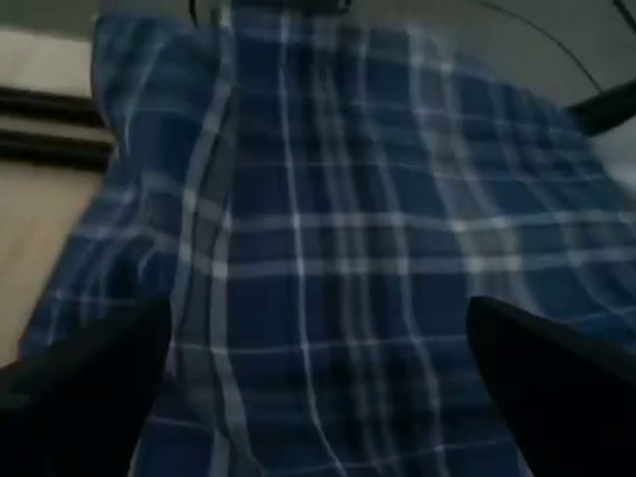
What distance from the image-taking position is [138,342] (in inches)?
3.30

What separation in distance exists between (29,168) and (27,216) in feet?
0.167

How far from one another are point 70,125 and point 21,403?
0.391m

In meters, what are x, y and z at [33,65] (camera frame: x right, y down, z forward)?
(-0.280, -0.171, 0.401)

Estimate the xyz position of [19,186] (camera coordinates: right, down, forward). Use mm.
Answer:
(-243, -43, 330)

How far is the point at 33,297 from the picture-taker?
11.10 inches

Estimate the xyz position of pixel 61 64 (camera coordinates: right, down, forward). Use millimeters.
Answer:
(-256, -174, 409)

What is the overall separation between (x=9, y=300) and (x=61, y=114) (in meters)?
0.188

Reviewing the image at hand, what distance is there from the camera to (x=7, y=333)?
265 millimetres

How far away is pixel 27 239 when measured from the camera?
306 mm

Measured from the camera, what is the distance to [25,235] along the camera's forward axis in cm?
30.7

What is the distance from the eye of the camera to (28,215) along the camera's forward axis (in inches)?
12.46

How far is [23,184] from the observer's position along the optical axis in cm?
33.1

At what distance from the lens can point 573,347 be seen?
0.261 feet

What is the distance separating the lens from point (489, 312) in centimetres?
10.1
